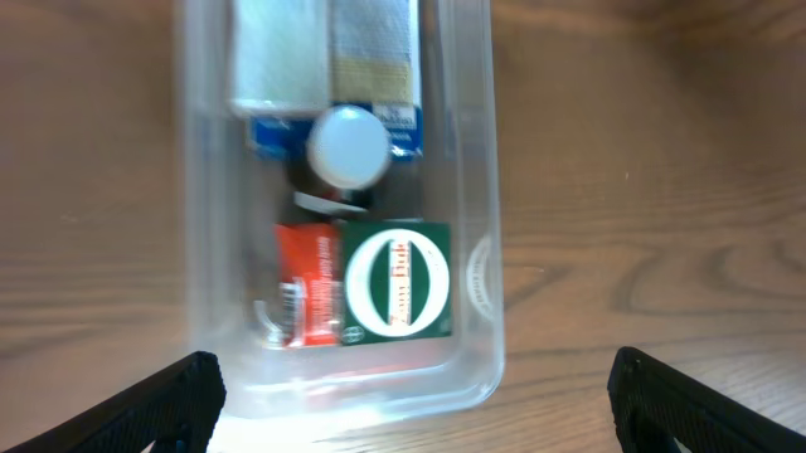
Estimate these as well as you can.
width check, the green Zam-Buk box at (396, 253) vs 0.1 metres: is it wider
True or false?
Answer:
False
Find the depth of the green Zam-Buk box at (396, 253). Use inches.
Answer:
8.9 inches
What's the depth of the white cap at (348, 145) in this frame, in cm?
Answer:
15.6 centimetres
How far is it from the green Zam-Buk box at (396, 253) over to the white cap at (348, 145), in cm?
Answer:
8.5 centimetres
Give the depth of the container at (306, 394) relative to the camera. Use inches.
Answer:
10.1 inches
